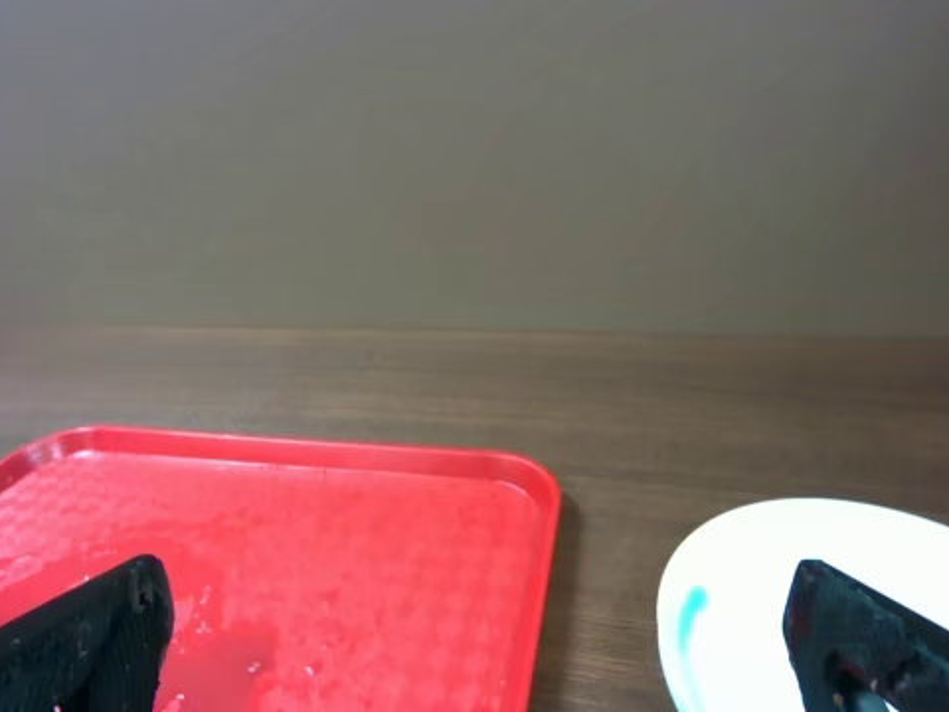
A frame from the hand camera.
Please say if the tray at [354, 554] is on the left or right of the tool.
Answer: For the tray at [354, 554], it's left.
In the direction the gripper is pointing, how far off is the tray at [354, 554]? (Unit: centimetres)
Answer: Around 21.3 centimetres to go.
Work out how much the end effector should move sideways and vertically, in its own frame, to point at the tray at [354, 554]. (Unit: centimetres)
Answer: Move 7.2 centimetres left and 18.5 centimetres down.
